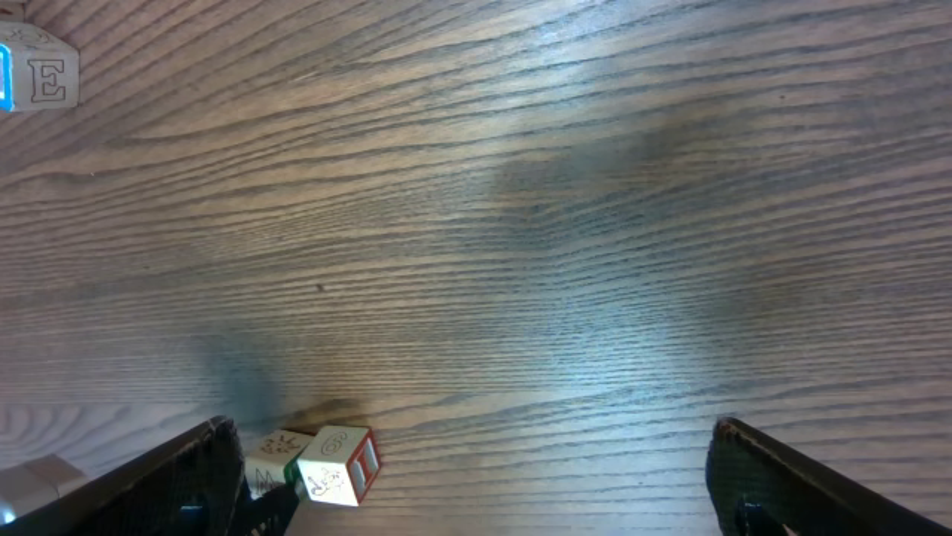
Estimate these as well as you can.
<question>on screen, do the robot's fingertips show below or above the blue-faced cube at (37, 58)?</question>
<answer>below</answer>
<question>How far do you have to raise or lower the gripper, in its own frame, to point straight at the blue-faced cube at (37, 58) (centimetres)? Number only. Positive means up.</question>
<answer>6.6</answer>
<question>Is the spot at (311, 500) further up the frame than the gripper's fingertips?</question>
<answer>no</answer>
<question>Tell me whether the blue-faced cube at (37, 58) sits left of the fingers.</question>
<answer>yes</answer>
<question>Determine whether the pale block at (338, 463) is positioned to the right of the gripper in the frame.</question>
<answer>no</answer>
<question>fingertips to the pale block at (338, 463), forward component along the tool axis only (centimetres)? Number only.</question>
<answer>11.2</answer>
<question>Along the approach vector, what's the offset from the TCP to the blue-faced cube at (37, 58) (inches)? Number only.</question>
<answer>6.4</answer>
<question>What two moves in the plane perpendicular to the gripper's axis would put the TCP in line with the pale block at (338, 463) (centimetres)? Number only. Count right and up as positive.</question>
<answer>-7.0, -12.6</answer>
